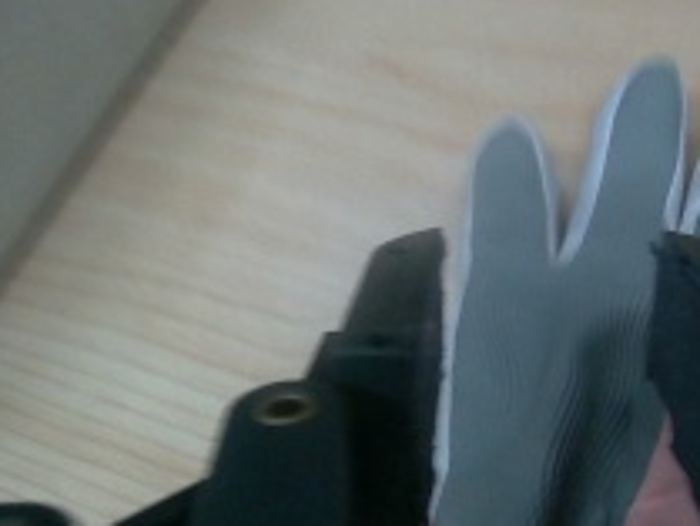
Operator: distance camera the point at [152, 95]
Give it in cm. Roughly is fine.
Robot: Approximately 29cm
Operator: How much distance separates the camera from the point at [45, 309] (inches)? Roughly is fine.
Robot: Approximately 10in
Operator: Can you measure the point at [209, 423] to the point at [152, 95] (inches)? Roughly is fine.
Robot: Approximately 5in
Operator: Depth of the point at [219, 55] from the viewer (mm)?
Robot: Approximately 284mm
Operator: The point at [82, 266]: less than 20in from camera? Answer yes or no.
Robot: Yes
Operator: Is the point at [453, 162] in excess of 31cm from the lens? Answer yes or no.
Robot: No
